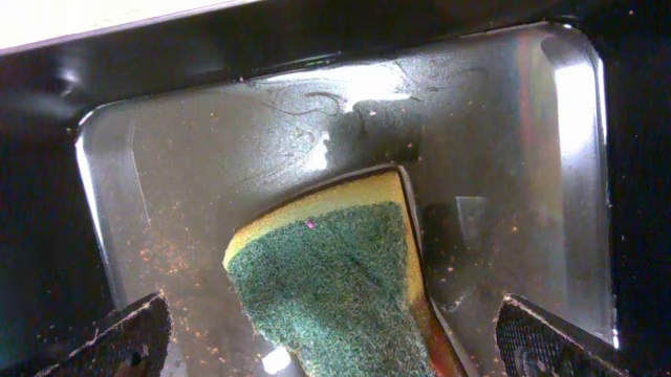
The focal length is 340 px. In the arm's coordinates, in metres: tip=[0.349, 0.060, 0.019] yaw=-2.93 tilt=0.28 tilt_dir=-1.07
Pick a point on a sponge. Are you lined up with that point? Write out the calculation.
Sponge: at (322, 260)
Where the gripper would land: (331, 311)
Gap right in the image ≈ -0.002 m
Gap up in the image ≈ 0.016 m
Image right, in the arm's axes = (cos(yaw), sin(yaw)) = (cos(-2.93), sin(-2.93)) = (-0.978, -0.210)
Image up, in the arm's axes = (-sin(yaw), cos(yaw)) = (0.210, -0.978)
Move = gap right × image right + gap up × image up = -0.002 × (-0.978, -0.210) + 0.016 × (0.210, -0.978) = (0.005, -0.015) m
Target = tip + move = (0.349, 0.060) + (0.005, -0.015) = (0.354, 0.045) m
Distance to move = √(0.005² + (-0.015)²) = 0.016 m
Lined up (within 0.02 m)? 0.016 < 0.02, so yes
